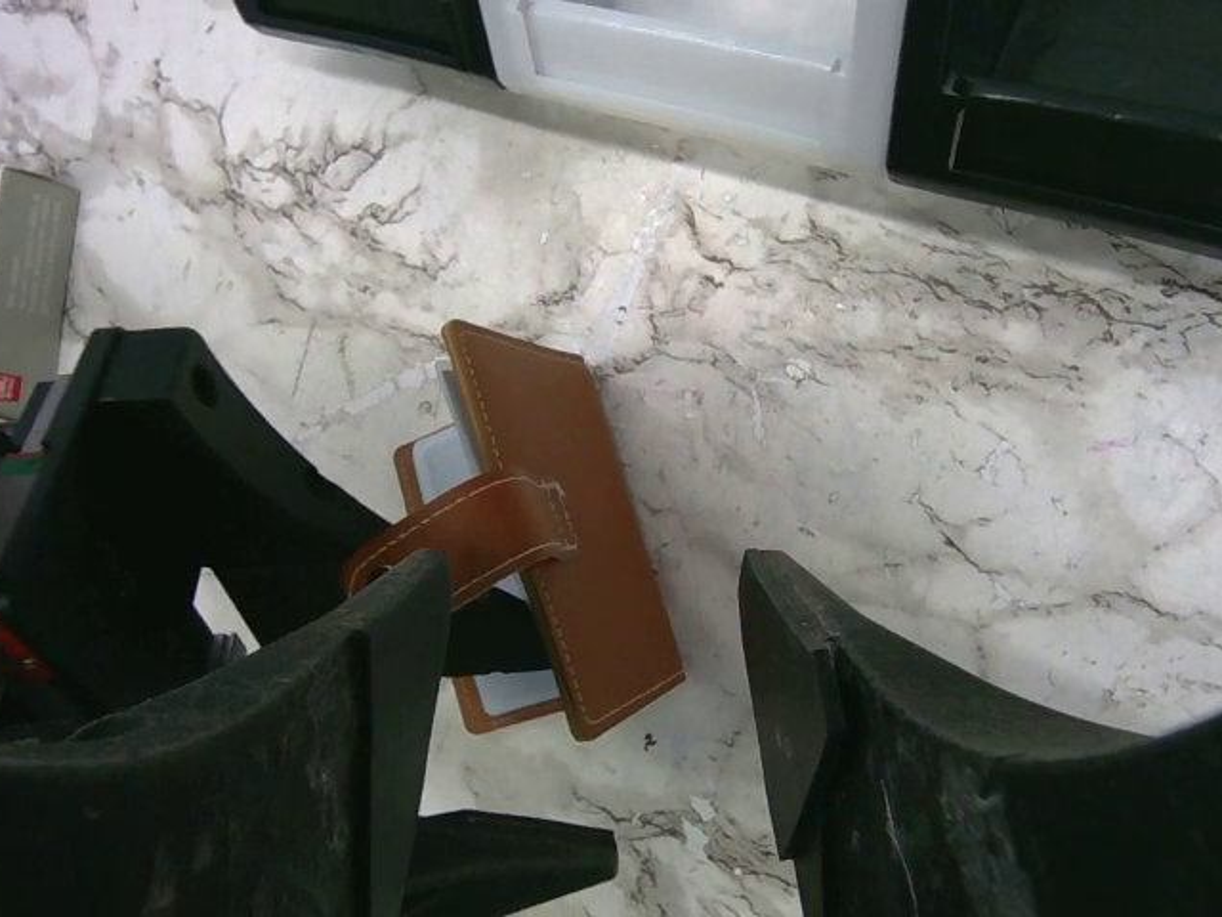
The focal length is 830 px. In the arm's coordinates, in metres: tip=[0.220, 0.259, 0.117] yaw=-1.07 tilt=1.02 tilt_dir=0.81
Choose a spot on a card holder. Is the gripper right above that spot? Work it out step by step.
Card holder: at (535, 524)
Where the gripper would land: (768, 546)
Offset right in the image ≈ -0.022 m
Offset up in the image ≈ 0.008 m
Image right, in the arm's axes = (cos(yaw), sin(yaw)) = (cos(-1.07), sin(-1.07)) = (0.480, -0.877)
Image up, in the arm's axes = (-sin(yaw), cos(yaw)) = (0.877, 0.480)
Move = offset right × image right + offset up × image up = -0.022 × (0.480, -0.877) + 0.008 × (0.877, 0.480) = (-0.004, 0.023) m
Target = tip + move = (0.220, 0.259) + (-0.004, 0.023) = (0.216, 0.282) m
Distance to move = √((-0.004)² + 0.023²) = 0.023 m
Lined up (within 0.02 m)? 0.023 ≥ 0.02, so no
